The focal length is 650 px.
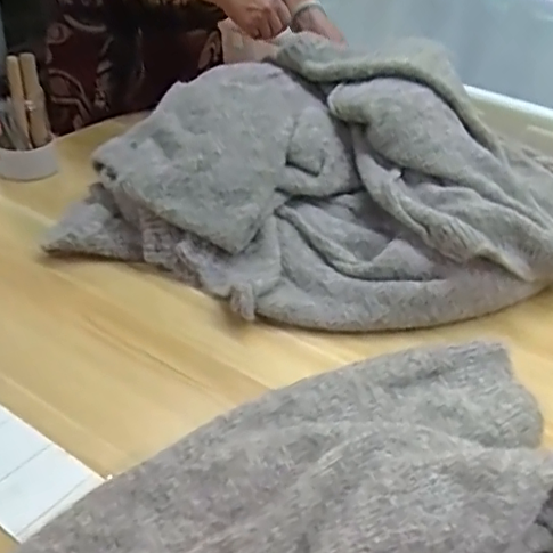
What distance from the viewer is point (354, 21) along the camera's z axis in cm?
158.0

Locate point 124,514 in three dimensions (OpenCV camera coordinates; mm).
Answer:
(-111, 174, 477)

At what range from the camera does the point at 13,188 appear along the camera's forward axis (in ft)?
2.969

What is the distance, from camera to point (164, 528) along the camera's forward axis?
476 mm

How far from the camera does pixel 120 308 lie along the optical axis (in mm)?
712

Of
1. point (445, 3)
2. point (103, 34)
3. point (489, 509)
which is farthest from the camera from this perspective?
point (445, 3)

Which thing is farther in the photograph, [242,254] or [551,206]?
[551,206]

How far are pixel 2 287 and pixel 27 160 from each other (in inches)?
9.79

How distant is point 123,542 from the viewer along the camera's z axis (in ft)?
1.518

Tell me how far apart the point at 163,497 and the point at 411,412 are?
0.738 ft

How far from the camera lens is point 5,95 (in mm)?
873

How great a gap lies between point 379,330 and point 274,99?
319 mm

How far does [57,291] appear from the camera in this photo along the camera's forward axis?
0.715 m

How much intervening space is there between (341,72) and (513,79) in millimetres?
964

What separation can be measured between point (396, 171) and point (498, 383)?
0.303m

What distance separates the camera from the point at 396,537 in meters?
0.414

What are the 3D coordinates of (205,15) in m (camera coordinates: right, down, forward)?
(-0.109, -0.403, 1.013)

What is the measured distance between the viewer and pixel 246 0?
889mm

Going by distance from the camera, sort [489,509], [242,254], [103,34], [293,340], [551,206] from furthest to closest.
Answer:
[103,34] > [551,206] > [242,254] > [293,340] > [489,509]

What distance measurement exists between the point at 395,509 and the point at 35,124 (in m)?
0.710

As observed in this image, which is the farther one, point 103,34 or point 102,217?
point 103,34

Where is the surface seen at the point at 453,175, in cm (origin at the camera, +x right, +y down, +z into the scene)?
(20.5, -11.8, 74.6)
